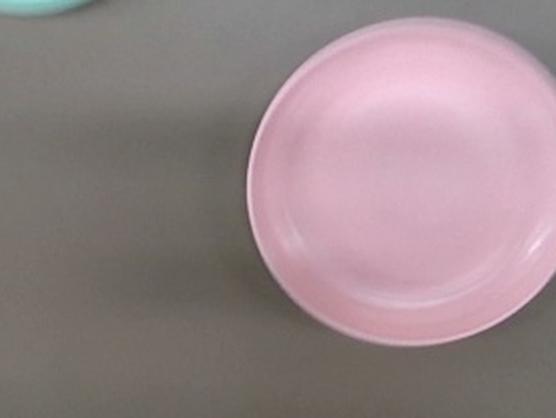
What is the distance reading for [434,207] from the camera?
0.49 m

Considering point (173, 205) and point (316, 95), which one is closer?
point (316, 95)

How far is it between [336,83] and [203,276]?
0.508 feet

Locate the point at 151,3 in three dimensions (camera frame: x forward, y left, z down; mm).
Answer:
(474, 78, -127)

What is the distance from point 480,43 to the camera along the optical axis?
45.3cm

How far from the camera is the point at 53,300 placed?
529mm

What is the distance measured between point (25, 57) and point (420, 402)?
34.6cm

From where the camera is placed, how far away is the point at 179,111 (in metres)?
0.49

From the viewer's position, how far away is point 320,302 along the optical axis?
49.8 centimetres

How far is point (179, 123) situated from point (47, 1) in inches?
4.32

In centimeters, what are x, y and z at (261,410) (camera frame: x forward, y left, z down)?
(54.0, 1.2, 13.9)

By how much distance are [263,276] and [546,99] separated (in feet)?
0.67

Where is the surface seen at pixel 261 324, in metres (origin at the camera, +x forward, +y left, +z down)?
(0.524, 0.011, 0.077)

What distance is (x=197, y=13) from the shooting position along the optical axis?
47.4cm

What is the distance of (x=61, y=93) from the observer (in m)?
0.49

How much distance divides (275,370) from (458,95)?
8.55 inches

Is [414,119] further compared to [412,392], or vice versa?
[412,392]

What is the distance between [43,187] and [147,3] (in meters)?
0.14

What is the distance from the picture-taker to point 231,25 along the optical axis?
475mm

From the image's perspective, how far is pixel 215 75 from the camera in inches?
19.04
